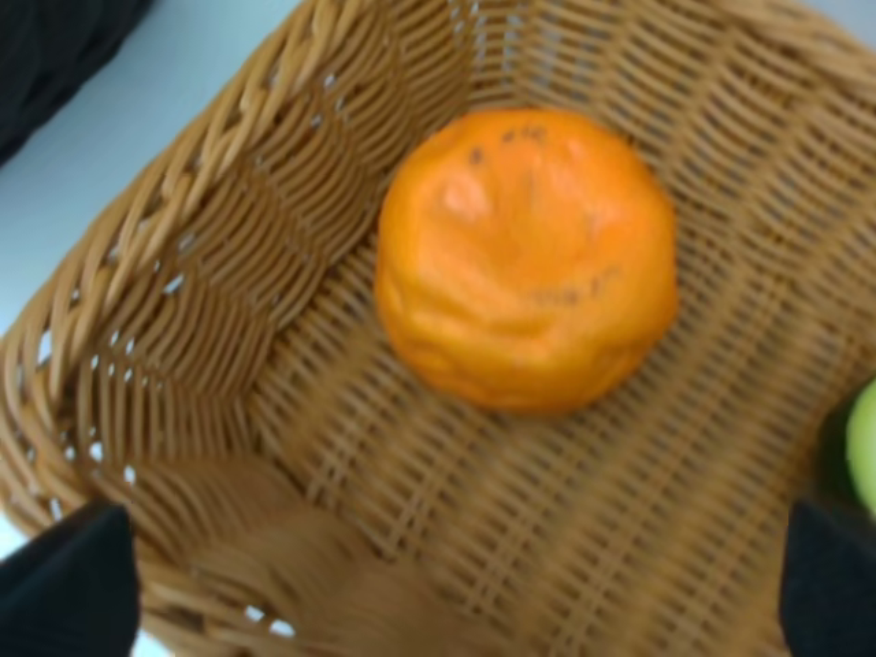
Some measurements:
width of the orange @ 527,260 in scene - 6.4 cm
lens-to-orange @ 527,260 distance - 16.9 cm
